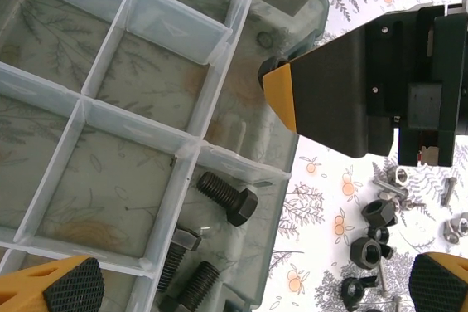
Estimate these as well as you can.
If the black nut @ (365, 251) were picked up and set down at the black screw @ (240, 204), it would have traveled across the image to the left.
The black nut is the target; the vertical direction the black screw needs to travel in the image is down.
